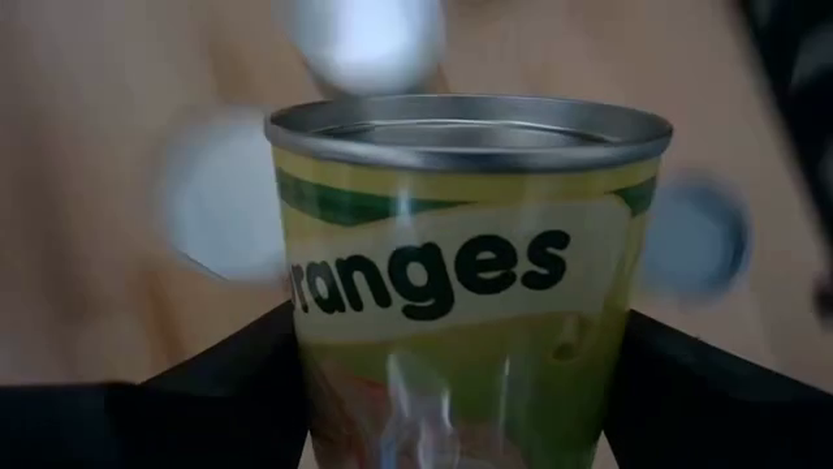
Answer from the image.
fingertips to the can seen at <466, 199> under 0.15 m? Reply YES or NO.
YES
